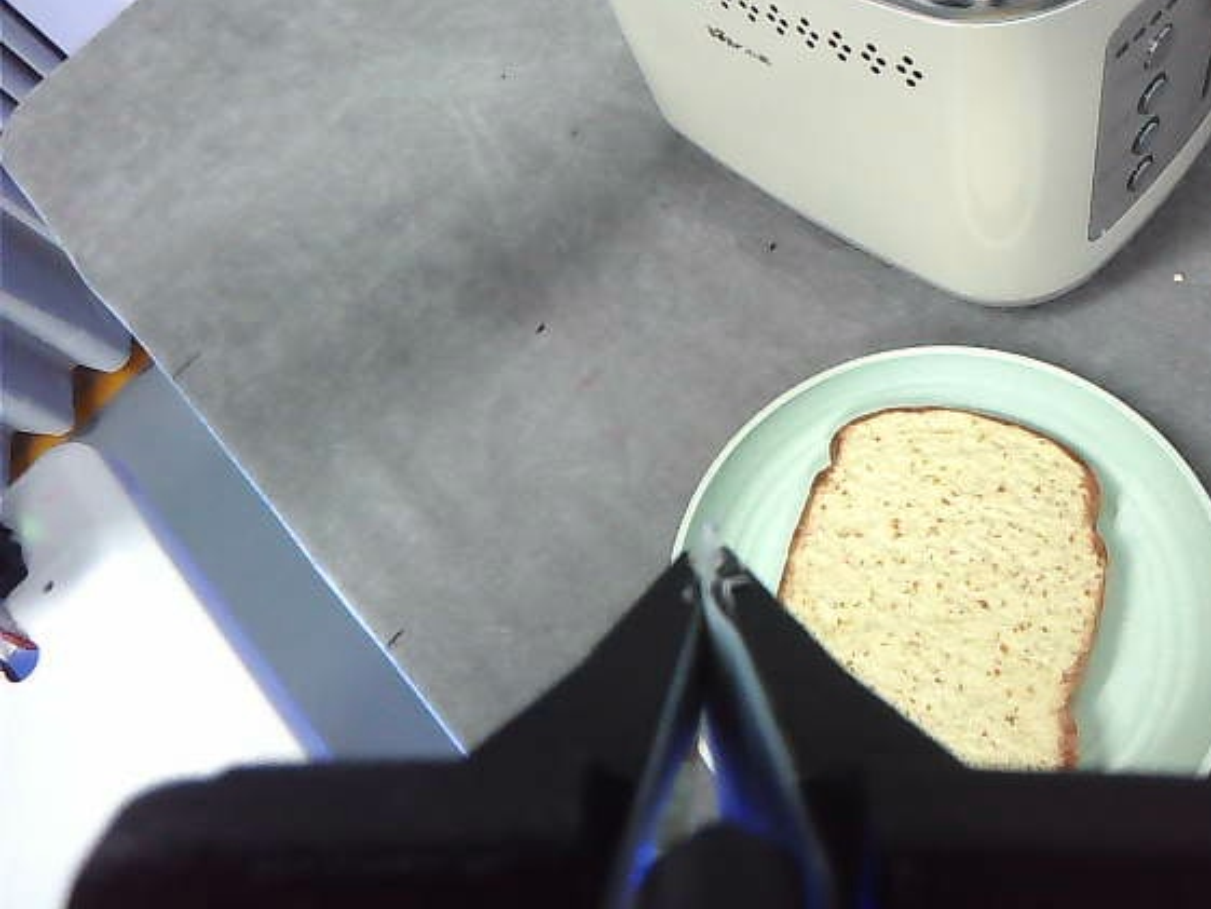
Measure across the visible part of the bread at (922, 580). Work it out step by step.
True size ~ 11.1 cm
Opposite edges: (789, 559), (1100, 609)
Size in the image = sqrt((1100 - 789)**2 + (609 - 559)**2) = 315 px
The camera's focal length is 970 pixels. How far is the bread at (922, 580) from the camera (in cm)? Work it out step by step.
Distance from the camera = focal length * true size / size in the image = 970 * 11.1 / 315 = 34.2 cm
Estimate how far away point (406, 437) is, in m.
0.476
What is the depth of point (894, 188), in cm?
36.6
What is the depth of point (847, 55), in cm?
31.6
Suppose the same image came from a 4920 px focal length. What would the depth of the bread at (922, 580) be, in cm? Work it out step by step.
Distance from the camera = focal length * true size / size in the image = 4920 * 11.1 / 315 = 173.4 cm
